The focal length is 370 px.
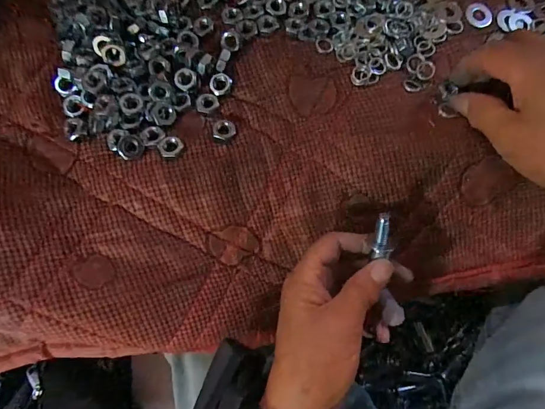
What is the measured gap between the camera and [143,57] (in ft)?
0.937

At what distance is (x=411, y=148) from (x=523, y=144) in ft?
0.233

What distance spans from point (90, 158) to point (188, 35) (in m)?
0.117

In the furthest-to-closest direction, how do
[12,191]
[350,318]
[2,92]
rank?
[2,92] → [12,191] → [350,318]

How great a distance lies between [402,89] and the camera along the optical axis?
27.5cm

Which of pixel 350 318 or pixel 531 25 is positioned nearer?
pixel 350 318

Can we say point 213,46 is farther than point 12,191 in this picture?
Yes

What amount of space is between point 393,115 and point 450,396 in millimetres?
285

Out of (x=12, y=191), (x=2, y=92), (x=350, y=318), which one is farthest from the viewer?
(x=2, y=92)

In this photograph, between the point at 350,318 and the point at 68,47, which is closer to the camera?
the point at 350,318

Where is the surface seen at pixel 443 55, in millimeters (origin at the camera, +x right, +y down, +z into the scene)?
(132, -115, 282)

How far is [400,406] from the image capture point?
38.7 cm

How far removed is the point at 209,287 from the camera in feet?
0.923

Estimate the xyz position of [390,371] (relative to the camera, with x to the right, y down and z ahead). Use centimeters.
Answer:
(12.6, 17.8, 39.2)

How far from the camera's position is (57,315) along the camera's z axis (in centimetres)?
24.5

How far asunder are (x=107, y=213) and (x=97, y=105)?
0.248 feet

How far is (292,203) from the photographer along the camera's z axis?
0.278 metres

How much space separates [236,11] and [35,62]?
156mm

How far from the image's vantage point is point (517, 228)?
278 mm

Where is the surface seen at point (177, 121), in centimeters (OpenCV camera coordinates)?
(-6.9, -6.0, 27.6)

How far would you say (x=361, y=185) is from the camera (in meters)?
0.273

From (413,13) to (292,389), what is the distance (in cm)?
28.0

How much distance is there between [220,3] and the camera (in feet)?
0.973
